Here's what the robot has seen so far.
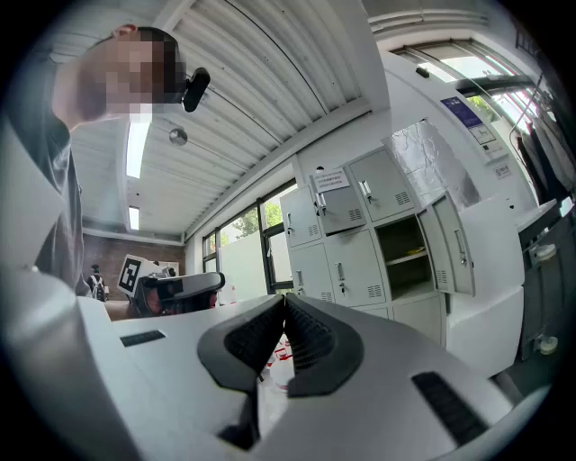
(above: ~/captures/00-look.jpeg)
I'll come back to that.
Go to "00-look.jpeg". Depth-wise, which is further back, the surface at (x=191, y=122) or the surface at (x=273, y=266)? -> The surface at (x=273, y=266)
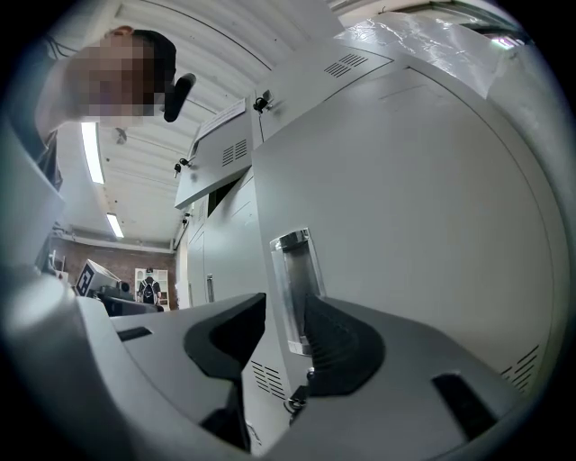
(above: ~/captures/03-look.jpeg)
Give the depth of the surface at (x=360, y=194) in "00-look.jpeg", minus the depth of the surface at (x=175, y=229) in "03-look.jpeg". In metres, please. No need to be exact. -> -2.5 m
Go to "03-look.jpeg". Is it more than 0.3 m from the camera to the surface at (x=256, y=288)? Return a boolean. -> False
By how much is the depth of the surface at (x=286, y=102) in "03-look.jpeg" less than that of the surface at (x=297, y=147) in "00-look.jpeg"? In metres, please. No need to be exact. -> 1.4 m
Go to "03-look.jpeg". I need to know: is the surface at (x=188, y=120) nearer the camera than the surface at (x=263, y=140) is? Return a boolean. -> False
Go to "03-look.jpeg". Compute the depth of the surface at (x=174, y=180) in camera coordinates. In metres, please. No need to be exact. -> 1.8 m
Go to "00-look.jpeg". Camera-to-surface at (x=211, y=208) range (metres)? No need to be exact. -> 2.9 m
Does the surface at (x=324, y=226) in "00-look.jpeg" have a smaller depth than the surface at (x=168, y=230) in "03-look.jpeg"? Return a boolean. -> True
